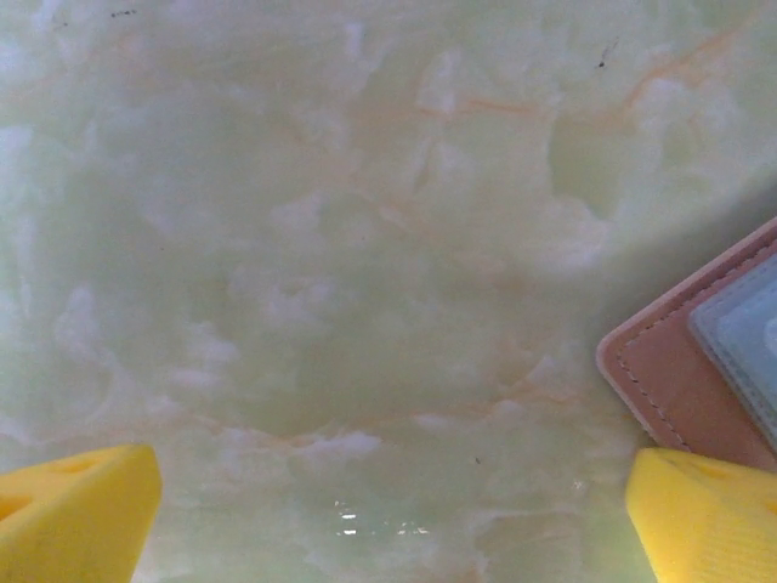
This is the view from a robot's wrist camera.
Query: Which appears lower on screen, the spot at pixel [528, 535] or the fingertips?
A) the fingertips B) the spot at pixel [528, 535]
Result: B)
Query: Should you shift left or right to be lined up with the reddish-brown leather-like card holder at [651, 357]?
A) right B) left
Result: A)
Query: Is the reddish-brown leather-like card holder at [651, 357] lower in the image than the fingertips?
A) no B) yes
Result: A)
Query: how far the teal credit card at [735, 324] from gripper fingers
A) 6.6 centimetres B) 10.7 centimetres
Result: A)
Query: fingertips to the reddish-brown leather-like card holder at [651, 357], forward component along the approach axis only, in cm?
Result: 0.6 centimetres
